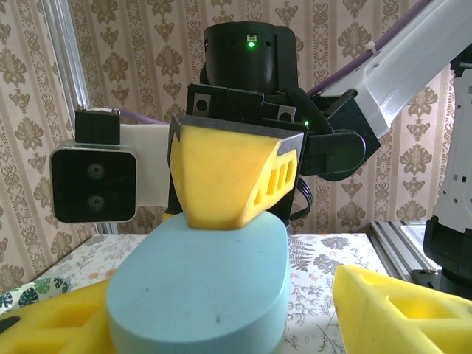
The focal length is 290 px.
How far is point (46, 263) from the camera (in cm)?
64.7
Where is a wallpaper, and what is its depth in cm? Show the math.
Position in the image: (35, 240)
Edges: (46, 26), (46, 269)
Span in pixels = 269 - 26 = 243 px
Real span: about 56.5 cm
Depth = focal length * real span / span in pixels = 290 * 56.5 / 243 = 67.4 cm
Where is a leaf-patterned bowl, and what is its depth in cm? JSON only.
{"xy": [38, 290], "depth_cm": 49.3}
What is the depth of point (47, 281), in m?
0.50
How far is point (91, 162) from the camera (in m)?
0.15
